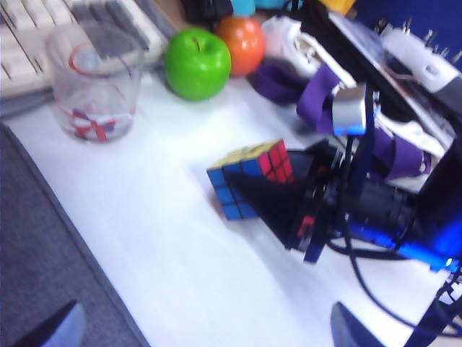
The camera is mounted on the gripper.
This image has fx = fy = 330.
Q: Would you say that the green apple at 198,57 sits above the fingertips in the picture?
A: Yes
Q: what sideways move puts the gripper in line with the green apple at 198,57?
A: 3.7 cm left
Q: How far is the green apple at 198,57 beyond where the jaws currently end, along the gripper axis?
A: Around 31.4 cm
